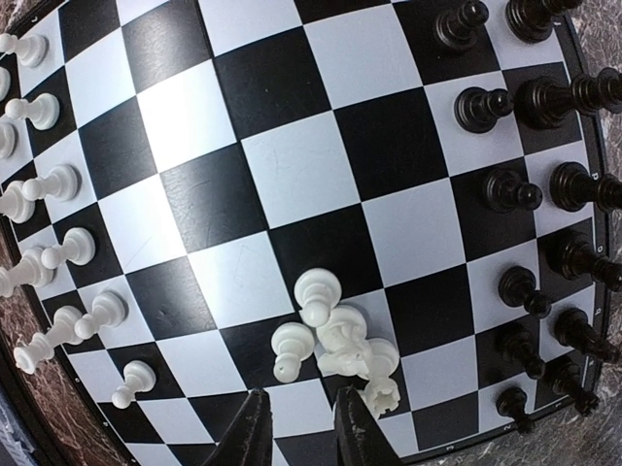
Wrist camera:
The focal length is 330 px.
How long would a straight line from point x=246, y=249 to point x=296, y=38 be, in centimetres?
About 7.5 centimetres apart.
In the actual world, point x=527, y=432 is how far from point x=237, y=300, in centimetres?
Roughly 13.4 centimetres.
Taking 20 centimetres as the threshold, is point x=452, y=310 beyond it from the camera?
no
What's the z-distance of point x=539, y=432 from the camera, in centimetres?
14.7 centimetres from the camera.
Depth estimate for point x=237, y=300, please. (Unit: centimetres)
About 12.0 centimetres.
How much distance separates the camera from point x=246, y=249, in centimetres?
Approximately 11.5 centimetres.
